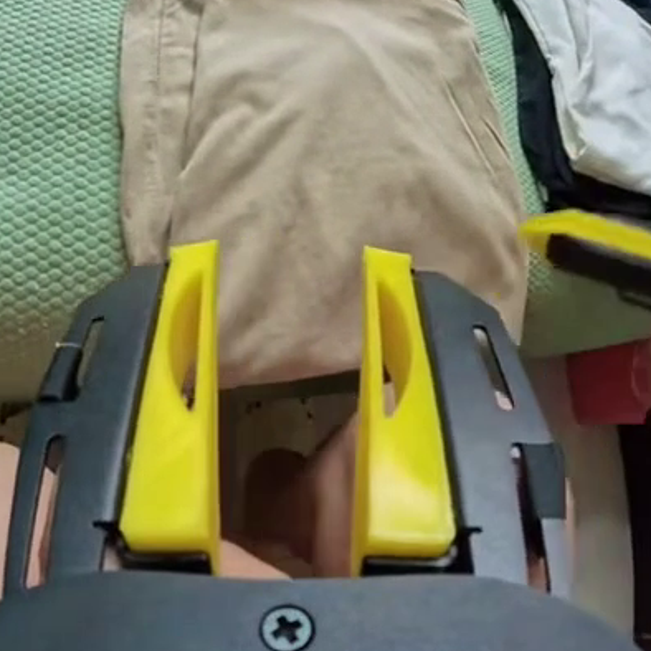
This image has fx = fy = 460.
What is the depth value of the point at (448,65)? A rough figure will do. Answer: 38 centimeters
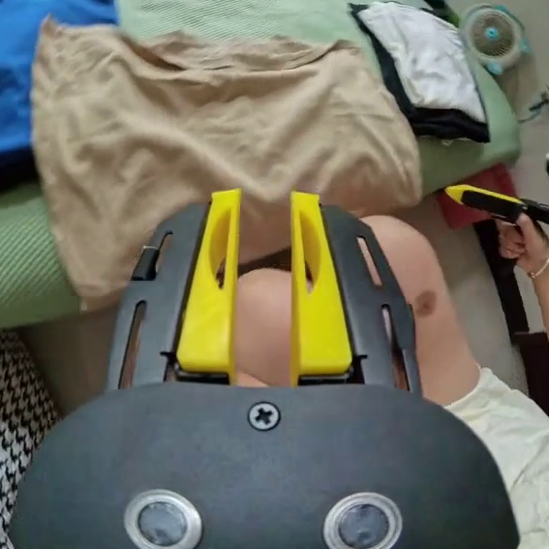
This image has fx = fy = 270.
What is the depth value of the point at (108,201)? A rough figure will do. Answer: 25 centimeters
